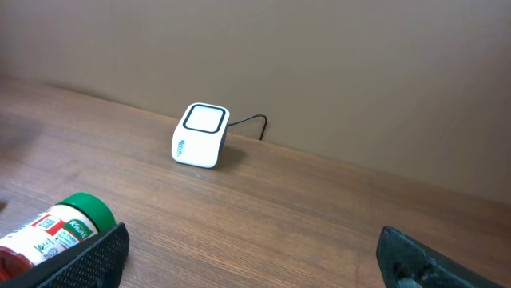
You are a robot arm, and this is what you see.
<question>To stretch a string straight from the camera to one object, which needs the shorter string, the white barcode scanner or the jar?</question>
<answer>The jar.</answer>
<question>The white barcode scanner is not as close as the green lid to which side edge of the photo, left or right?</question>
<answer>Left.</answer>
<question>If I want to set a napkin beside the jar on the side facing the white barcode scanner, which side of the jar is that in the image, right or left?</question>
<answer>Right.</answer>
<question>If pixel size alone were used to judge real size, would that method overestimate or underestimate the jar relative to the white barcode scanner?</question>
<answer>Overestimate.</answer>
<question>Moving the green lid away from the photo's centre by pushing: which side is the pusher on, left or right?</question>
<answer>Right.</answer>
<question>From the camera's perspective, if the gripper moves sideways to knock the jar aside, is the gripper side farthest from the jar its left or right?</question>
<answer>Right.</answer>
